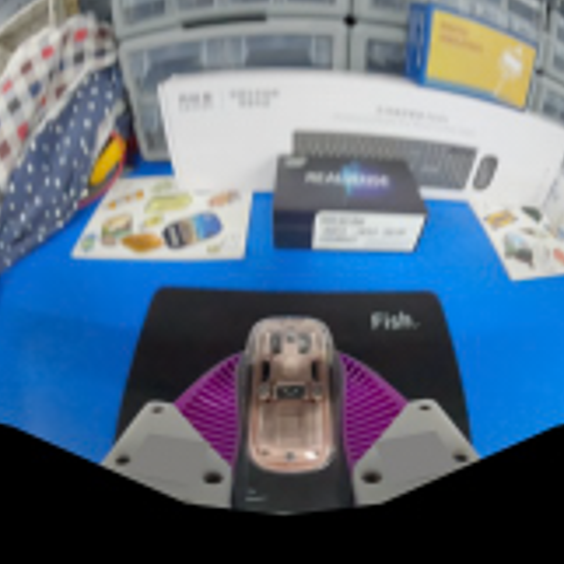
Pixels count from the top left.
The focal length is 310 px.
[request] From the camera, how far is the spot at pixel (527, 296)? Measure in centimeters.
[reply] The spot at pixel (527, 296) sits about 25.1 cm away.
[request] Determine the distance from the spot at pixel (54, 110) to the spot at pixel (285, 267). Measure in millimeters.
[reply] 348 mm or so.
